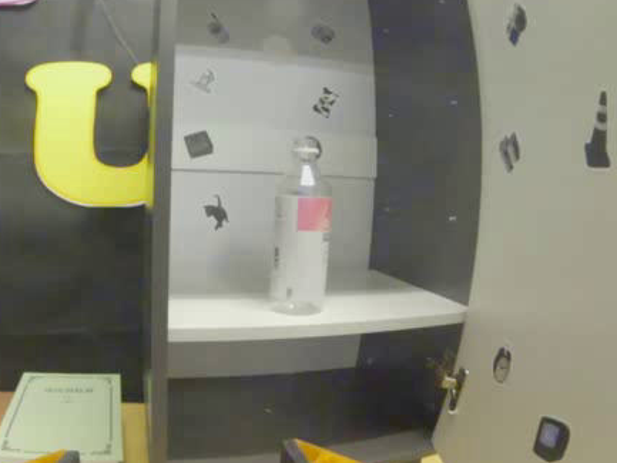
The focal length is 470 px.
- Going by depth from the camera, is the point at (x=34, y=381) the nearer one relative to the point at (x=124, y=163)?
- yes
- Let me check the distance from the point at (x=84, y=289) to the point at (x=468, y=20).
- It's about 89.0 cm.
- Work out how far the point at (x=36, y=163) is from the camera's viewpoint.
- It's about 79.5 cm away.
